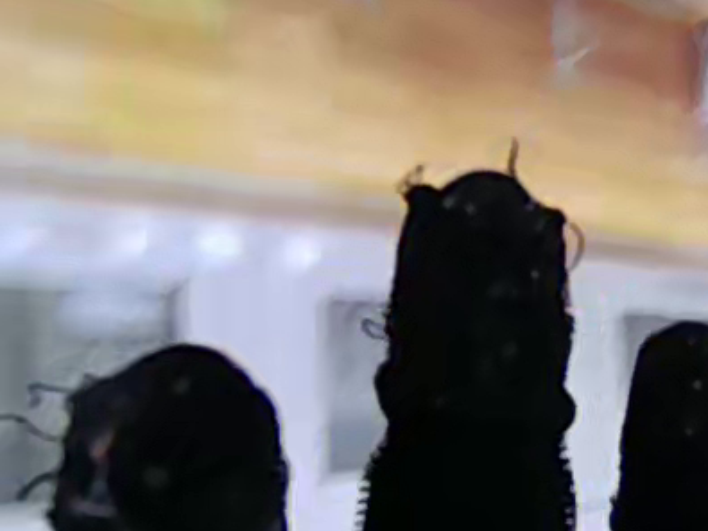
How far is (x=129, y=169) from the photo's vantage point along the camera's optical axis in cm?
60.2

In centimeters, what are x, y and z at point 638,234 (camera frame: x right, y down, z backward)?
(25.8, -3.0, -86.4)

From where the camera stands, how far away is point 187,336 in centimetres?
60.4

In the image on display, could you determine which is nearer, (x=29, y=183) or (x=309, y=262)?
(x=29, y=183)

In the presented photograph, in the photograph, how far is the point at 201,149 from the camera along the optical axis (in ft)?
2.06

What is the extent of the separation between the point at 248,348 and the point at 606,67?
43.7cm

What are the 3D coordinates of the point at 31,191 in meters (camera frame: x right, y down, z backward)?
(-0.161, -0.037, -0.571)

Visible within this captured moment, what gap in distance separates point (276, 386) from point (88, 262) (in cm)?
12.8

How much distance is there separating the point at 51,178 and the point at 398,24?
0.922 feet

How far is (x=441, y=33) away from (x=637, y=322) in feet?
1.00

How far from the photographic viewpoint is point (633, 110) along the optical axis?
879 millimetres

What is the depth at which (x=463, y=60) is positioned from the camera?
0.77m

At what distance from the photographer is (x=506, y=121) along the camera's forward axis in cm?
78.6

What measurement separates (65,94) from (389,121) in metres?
0.22

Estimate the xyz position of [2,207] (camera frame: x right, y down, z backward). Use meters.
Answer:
(-0.172, -0.028, -0.563)

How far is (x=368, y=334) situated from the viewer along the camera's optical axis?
0.68 metres

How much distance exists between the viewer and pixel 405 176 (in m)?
0.72

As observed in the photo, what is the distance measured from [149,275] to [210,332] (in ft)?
0.15

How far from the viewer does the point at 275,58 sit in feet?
2.20
